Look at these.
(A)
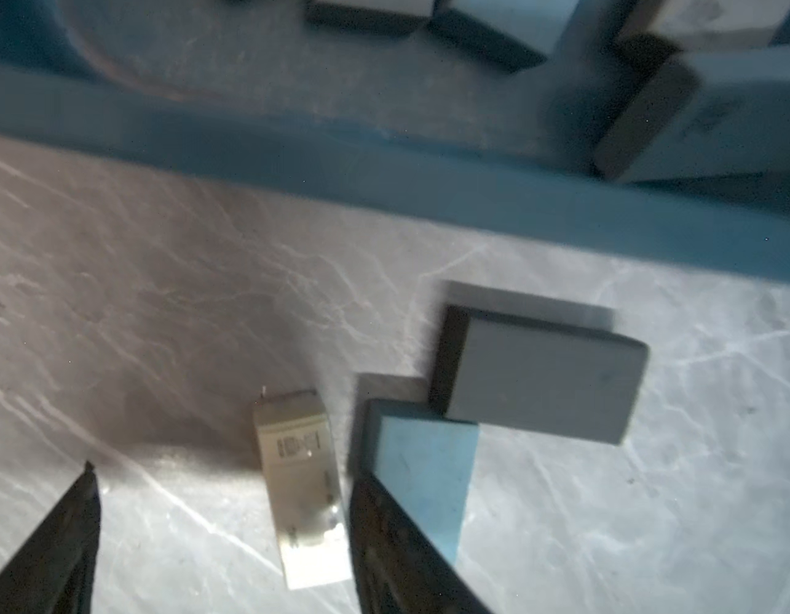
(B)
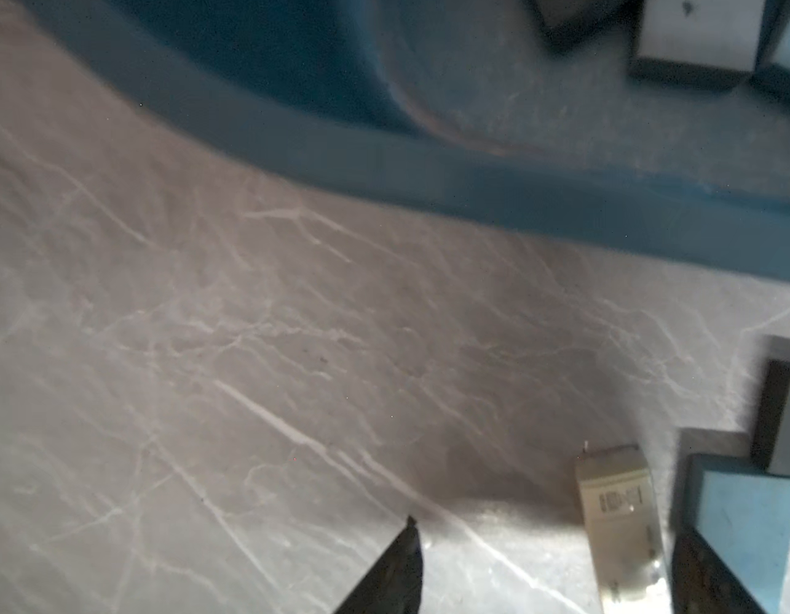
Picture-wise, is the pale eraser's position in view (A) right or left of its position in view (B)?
left

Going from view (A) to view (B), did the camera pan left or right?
left

